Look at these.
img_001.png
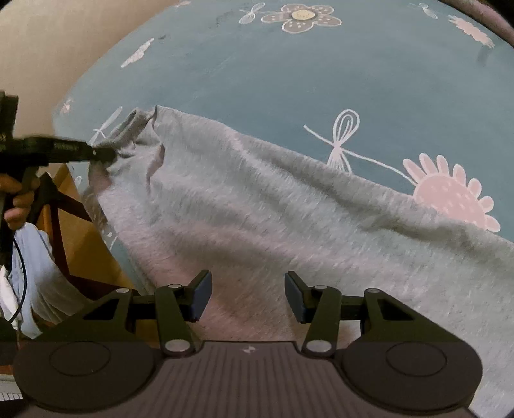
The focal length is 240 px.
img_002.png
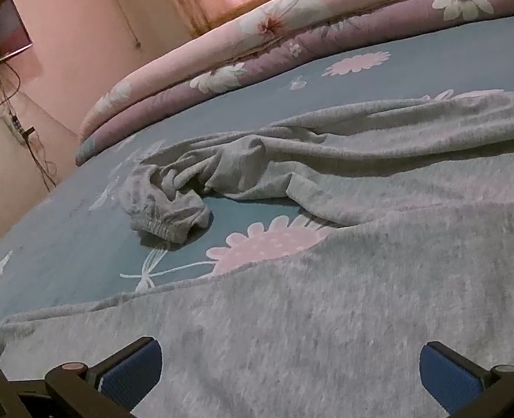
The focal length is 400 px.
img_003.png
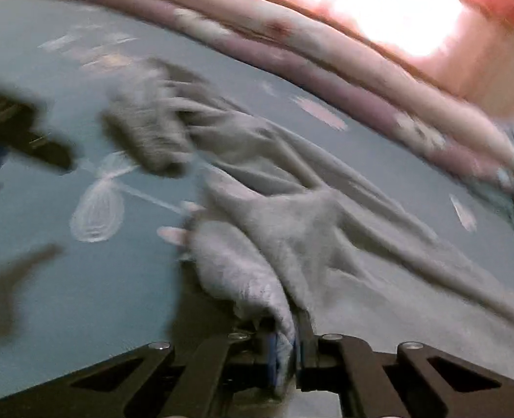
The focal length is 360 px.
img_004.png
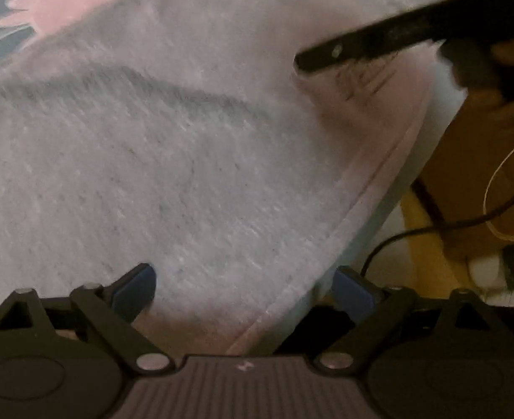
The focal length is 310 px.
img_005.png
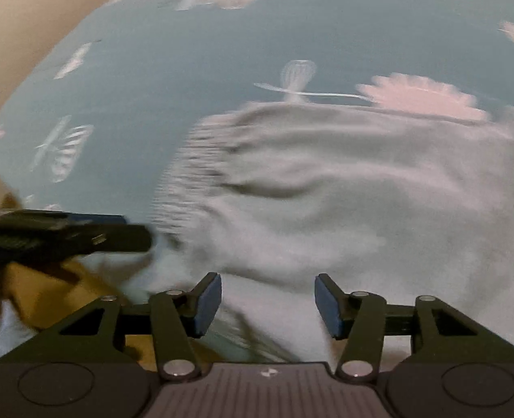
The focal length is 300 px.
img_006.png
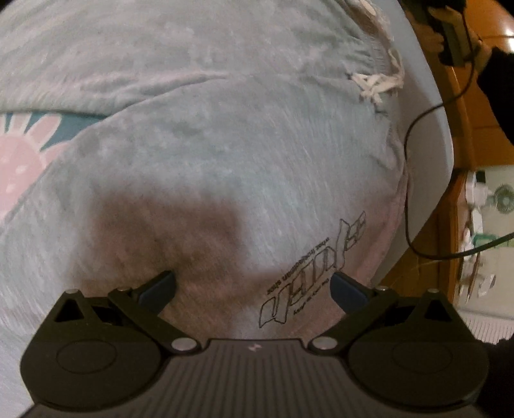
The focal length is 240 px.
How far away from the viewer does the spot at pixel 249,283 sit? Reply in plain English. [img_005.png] About 20.7 cm from the camera.
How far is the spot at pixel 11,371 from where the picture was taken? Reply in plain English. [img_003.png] Looks like 14.3 cm.
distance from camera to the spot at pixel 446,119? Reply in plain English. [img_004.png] Depth: 30.2 cm.
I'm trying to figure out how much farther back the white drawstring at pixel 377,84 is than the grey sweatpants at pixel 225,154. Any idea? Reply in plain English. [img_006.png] 8.5 cm farther.
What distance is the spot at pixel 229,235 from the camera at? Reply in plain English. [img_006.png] It's about 15.6 cm away.
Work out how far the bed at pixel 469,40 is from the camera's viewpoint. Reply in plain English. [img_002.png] Approximately 64.6 cm.
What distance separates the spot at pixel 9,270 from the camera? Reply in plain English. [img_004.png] Roughly 11.1 cm from the viewpoint.
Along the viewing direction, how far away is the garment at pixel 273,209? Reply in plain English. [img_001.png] 23.8 cm.
